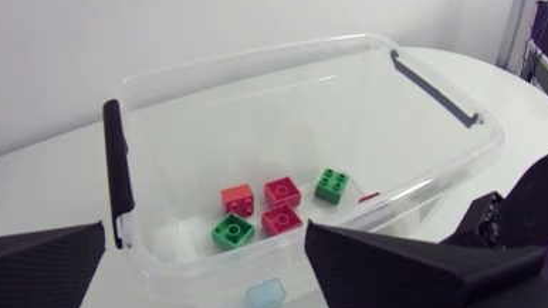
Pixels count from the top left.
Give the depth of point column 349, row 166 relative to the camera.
The depth is 419 millimeters.
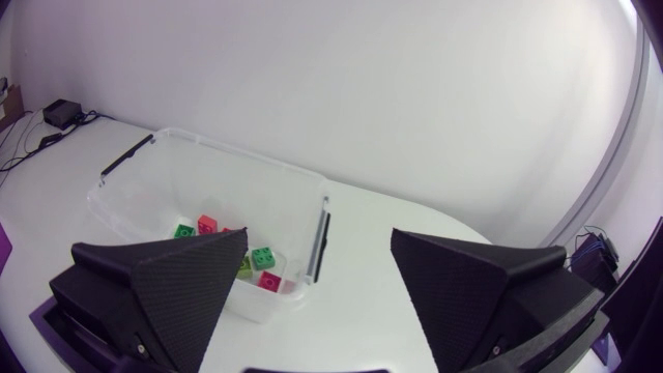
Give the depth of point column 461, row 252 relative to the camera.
The depth is 56 millimeters.
